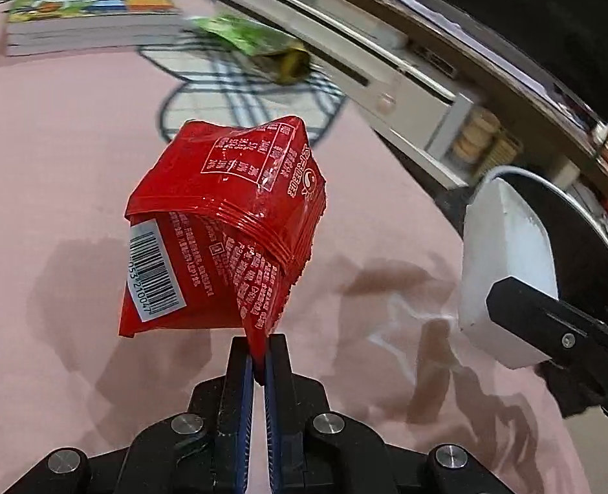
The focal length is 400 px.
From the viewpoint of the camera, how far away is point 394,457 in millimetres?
71

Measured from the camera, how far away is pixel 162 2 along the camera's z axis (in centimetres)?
31.2

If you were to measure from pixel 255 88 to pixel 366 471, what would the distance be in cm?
29.4

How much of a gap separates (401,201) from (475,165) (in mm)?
973

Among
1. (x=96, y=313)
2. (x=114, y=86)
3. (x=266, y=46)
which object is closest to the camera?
(x=96, y=313)

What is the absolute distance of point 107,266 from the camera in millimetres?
165

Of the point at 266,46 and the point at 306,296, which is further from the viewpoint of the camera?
the point at 266,46

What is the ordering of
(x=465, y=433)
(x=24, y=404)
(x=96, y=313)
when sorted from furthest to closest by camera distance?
(x=465, y=433), (x=96, y=313), (x=24, y=404)

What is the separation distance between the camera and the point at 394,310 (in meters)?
0.209

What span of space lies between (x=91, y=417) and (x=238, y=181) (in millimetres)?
103

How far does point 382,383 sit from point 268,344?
0.092 metres

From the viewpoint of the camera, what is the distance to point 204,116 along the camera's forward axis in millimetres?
259

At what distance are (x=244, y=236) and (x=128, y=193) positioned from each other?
0.124m

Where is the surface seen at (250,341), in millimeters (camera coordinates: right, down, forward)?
(-14, 26, 105)

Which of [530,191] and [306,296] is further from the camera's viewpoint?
[530,191]

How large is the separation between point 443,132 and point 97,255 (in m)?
1.074

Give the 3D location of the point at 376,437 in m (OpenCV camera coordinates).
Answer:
(0.016, 0.038, 0.074)

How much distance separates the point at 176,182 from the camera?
10.6 cm

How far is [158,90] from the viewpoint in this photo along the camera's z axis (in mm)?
262

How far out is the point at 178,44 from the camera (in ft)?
1.031

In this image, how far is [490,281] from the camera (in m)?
0.145

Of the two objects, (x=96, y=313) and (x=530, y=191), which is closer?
(x=96, y=313)

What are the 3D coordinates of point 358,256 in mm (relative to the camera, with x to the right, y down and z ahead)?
(31, 5, 223)
